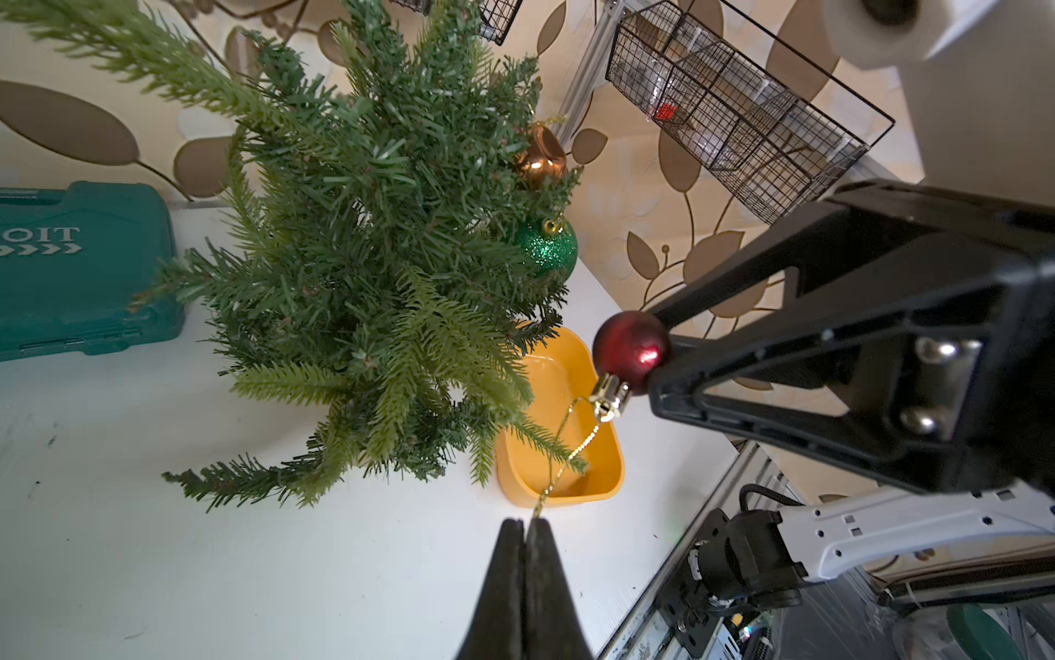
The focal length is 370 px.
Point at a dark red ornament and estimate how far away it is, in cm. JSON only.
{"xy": [632, 342], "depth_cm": 12.5}
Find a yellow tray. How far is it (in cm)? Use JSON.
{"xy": [562, 374], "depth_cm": 59.3}
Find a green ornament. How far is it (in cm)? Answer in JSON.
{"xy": [547, 241], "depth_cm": 23.3}
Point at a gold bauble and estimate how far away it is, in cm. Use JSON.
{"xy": [544, 161], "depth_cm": 20.8}
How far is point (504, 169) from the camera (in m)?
0.180
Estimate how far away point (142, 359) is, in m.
0.371
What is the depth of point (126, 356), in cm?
36.6
